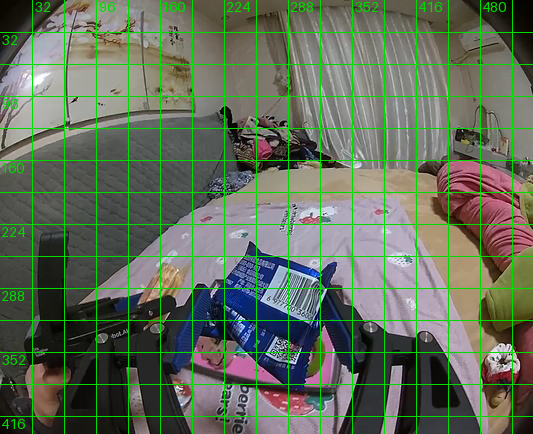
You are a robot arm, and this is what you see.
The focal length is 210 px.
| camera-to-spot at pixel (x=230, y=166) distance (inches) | 64.2 |
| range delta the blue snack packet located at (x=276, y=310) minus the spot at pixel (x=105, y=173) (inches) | -21.3 |
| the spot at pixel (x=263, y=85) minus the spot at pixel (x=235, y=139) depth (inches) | 15.1 |
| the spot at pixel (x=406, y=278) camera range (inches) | 15.6 |
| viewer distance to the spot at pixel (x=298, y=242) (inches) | 24.3 |
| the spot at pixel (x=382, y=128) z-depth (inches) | 76.1 |
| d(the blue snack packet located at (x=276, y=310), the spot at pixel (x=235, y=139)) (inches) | 76.0 |
